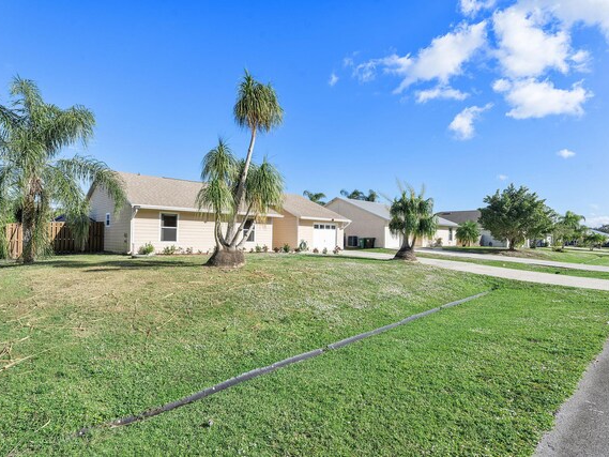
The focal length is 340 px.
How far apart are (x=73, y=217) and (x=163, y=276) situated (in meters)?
6.62

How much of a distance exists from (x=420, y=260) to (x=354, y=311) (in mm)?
14688

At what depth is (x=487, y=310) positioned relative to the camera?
8480mm

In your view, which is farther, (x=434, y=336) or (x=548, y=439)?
(x=434, y=336)

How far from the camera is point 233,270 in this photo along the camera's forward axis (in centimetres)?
1049

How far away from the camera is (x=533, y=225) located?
29448 millimetres

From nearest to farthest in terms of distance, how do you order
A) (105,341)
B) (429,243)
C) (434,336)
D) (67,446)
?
1. (67,446)
2. (105,341)
3. (434,336)
4. (429,243)

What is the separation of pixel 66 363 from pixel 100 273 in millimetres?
6182

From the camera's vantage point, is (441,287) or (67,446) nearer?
(67,446)

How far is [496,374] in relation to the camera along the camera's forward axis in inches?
173

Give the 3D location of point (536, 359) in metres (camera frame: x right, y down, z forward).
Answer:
(3.37, 1.90, 5.02)

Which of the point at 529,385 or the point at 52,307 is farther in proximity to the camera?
the point at 52,307

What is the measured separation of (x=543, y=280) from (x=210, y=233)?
15772 mm

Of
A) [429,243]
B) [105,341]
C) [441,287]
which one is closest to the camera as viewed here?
[105,341]

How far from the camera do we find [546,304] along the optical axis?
31.6ft

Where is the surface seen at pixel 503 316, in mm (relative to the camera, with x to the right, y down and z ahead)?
(4561, 2016, 7891)

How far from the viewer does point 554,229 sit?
3393 centimetres

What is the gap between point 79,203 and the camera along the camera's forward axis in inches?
469

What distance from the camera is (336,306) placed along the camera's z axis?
25.5ft

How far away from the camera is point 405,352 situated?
5.08 m

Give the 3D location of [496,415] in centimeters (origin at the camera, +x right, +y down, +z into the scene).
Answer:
(186, 183, 335)

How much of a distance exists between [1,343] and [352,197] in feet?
167

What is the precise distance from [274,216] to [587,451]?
63.6 feet
